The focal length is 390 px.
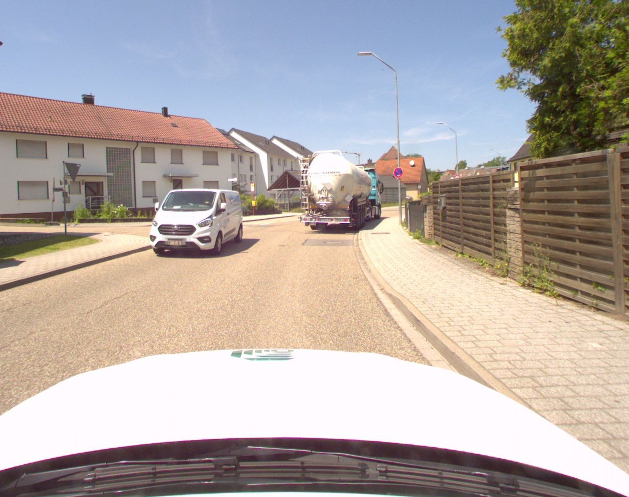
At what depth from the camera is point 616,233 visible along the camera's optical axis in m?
4.74

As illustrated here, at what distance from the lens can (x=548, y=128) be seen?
6508mm

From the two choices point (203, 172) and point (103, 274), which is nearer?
point (103, 274)

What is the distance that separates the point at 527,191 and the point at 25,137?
28.2 m

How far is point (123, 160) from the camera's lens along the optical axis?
2782 cm

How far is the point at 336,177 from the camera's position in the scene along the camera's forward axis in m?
17.6

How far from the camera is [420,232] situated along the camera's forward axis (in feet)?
46.9

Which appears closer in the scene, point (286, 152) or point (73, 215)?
point (73, 215)

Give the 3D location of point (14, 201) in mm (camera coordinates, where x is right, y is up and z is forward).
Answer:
(-19549, 2875, 22354)

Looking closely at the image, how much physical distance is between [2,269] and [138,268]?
2756 millimetres

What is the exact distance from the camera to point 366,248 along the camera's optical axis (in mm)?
12402

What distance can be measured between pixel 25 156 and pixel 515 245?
2797 centimetres

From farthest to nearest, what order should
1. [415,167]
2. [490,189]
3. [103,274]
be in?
[415,167]
[490,189]
[103,274]

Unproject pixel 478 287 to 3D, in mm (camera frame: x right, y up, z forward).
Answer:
(2454, -549, 6574)

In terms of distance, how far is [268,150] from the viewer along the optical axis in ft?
187

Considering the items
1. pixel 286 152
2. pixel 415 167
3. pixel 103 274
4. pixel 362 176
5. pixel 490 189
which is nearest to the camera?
pixel 103 274

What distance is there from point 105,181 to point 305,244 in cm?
2058

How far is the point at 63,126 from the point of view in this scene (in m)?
24.4

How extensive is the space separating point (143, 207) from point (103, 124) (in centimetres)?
717

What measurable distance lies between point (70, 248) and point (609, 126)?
12280 millimetres

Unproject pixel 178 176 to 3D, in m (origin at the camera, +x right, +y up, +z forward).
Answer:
(-11.40, 5.86, 30.26)

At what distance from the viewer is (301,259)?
10398mm

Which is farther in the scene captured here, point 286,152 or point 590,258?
point 286,152
